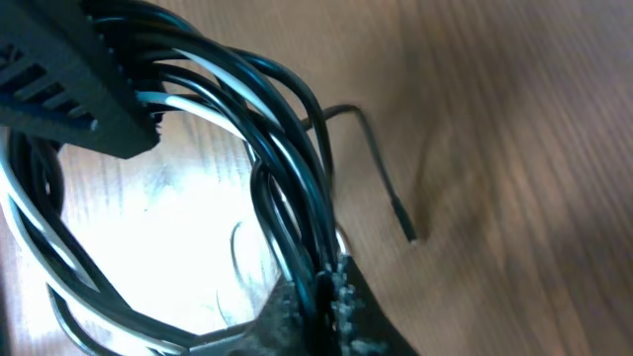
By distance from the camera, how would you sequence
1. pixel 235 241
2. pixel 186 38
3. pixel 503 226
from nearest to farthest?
pixel 186 38 → pixel 503 226 → pixel 235 241

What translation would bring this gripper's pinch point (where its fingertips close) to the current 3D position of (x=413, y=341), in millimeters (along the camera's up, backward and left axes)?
(-79, -126, -70)

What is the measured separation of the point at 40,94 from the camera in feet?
0.228

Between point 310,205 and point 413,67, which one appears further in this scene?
point 413,67

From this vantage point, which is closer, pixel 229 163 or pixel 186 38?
pixel 186 38

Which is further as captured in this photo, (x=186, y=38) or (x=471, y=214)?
(x=471, y=214)

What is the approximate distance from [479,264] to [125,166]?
11.47 inches

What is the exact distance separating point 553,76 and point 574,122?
3.7 centimetres

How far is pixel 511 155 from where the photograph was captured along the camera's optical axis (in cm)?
22.9

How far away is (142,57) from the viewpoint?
0.081m

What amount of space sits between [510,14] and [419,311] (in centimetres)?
23.4

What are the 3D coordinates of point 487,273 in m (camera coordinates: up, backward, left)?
(-0.067, -0.220, -0.120)

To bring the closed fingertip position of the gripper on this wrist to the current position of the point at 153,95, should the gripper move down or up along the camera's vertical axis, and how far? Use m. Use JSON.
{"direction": "up", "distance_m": 0.056}

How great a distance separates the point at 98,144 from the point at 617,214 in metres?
0.294

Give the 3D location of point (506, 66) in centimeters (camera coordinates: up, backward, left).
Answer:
(8.3, -24.0, -14.6)

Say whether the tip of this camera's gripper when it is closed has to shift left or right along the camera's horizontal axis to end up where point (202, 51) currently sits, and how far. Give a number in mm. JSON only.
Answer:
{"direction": "left", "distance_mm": 29}

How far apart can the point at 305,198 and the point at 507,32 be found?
0.244 m

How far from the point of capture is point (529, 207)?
0.222m

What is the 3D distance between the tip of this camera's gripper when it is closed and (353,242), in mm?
146

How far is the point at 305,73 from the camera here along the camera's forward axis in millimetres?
263

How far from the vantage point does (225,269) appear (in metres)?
0.248

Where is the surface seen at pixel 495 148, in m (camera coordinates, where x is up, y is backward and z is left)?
(0.020, -0.232, -0.132)

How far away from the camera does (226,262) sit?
0.249 meters

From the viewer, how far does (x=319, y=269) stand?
0.306 ft

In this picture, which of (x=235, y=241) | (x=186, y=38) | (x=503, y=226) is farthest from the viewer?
(x=235, y=241)

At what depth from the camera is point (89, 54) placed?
0.222ft
